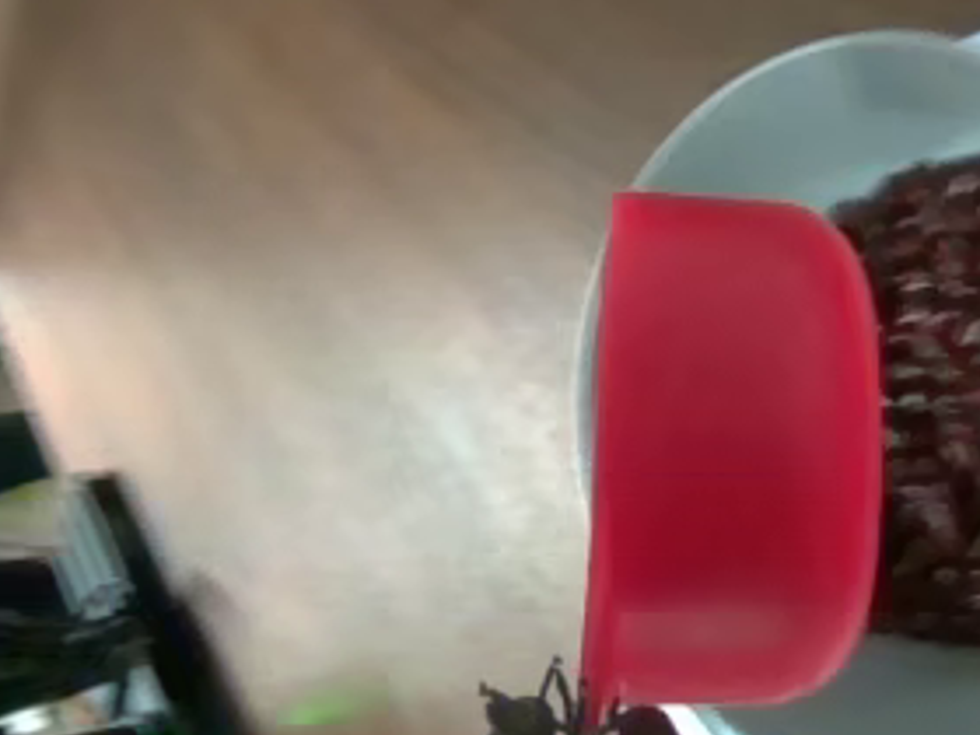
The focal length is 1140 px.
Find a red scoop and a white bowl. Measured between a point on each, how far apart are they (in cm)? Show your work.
Red scoop: pixel (740, 463), depth ≈ 11.0 cm
White bowl: pixel (873, 103), depth ≈ 19.9 cm
Offset across the image ≈ 6.3 cm
Depth offset = 19.9 - 11.0 = 8.9 cm
Total distance = sqrt(offset across the image^2 + depth offset^2) = sqrt(6.3^2 + 8.9^2) = 10.9 cm
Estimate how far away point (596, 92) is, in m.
0.36
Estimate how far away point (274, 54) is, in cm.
52.2
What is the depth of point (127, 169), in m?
0.66
